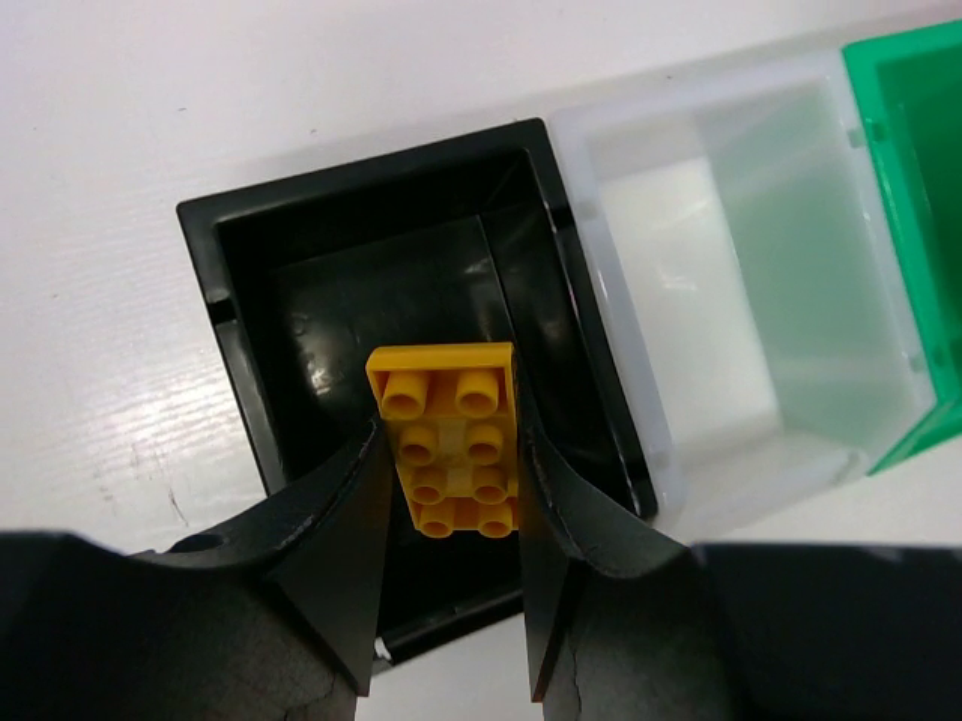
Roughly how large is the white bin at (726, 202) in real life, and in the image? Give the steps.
Real span ≈ 17.6 cm
Edges: (694, 82), (804, 494)
Span in the image = √((804 - 694)² + (494 - 82)²) = 426 px
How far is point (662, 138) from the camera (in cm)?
23.3
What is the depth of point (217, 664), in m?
0.056
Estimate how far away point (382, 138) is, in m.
0.262
